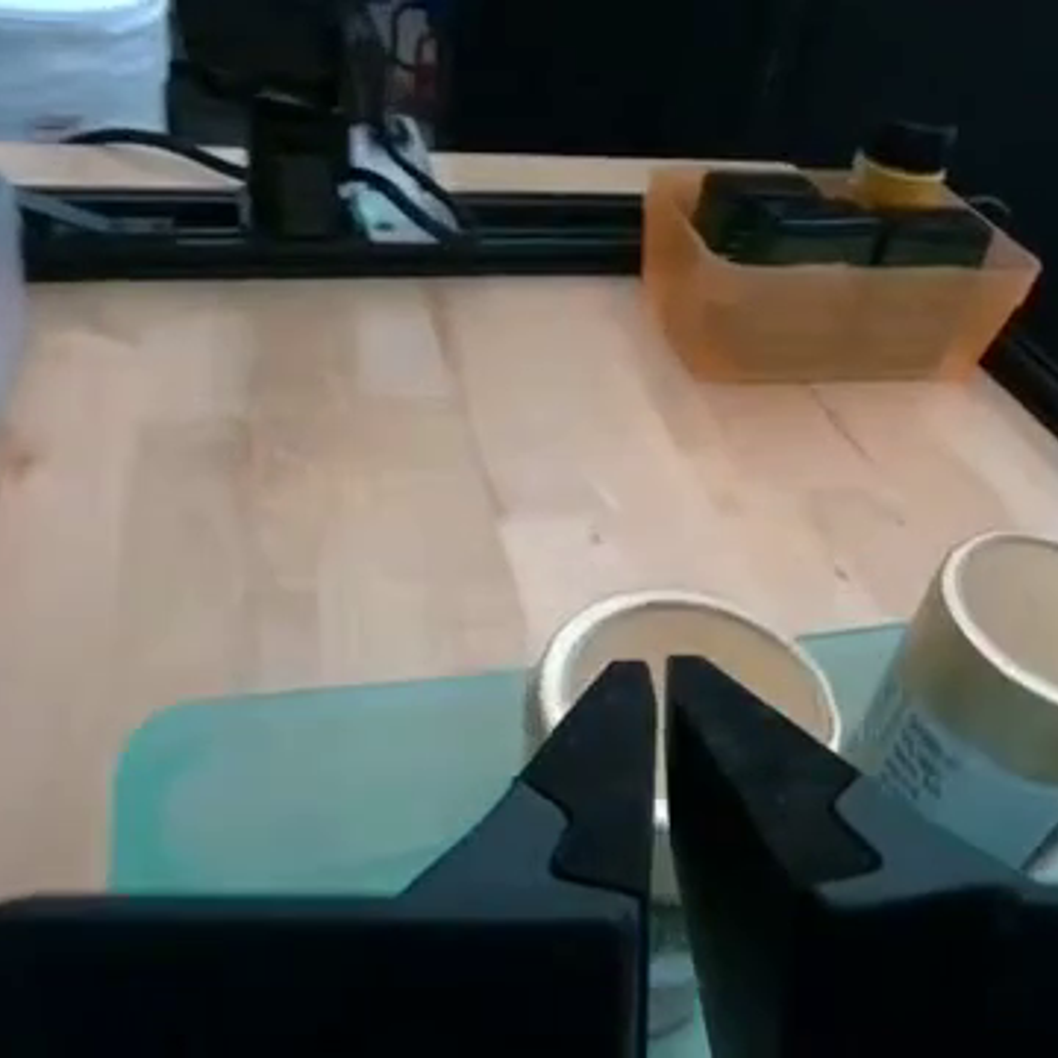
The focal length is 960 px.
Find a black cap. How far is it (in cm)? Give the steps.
Location: (909, 145)
Edges: (868, 142), (947, 150)
Span in pixels = sqrt((947 - 868)^2 + (150 - 142)^2) = 79 px
Real span: about 4.0 cm
Distance = focal length * real span / span in pixels = 960 * 4.0 / 79 = 48.6 cm
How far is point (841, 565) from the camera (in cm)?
39.1
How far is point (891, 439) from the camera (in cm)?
46.8
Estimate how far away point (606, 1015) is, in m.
0.037
